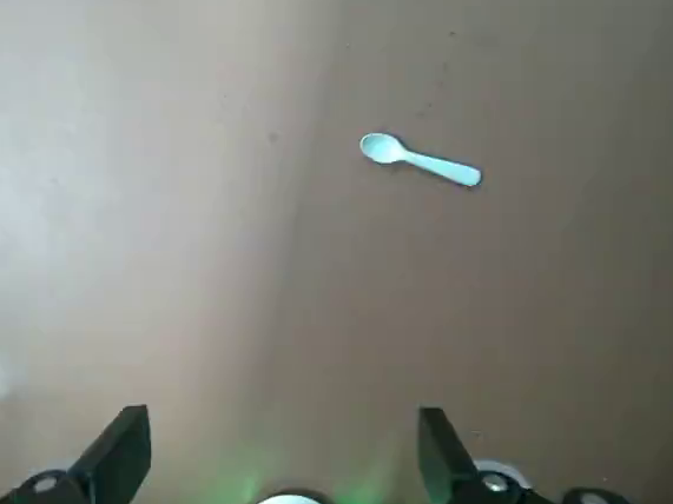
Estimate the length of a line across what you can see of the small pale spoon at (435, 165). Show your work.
Physical span ≈ 16.1 cm
Opposite edges: (360, 140), (480, 181)
Apparent span = √((480 − 360)² + (181 − 140)²) = 127 px
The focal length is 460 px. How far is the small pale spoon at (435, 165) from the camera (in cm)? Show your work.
Depth = focal length × physical span / apparent span = 460 × 16.1 / 127 = 58.3 cm
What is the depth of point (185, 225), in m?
0.587
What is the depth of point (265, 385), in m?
0.647
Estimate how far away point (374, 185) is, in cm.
57.6
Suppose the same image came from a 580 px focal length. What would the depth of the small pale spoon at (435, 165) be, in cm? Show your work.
Depth = focal length × physical span / apparent span = 580 × 16.1 / 127 = 73.5 cm
